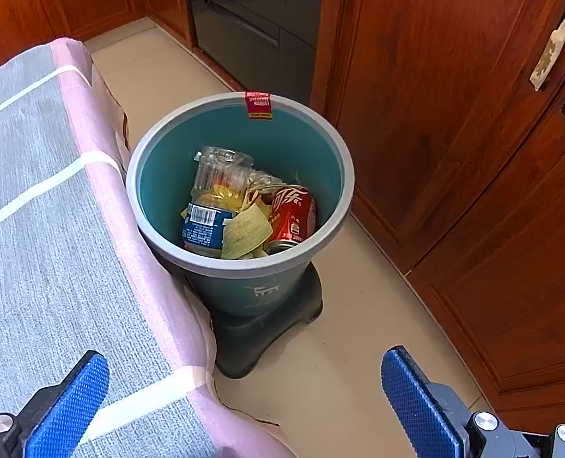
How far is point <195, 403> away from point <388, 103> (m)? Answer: 0.480
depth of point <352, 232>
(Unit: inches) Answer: 31.3
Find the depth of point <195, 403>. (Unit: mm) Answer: 175
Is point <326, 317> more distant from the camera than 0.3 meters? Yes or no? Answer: Yes.
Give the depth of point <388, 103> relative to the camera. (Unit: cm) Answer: 47.9
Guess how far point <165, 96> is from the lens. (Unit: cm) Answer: 101.7
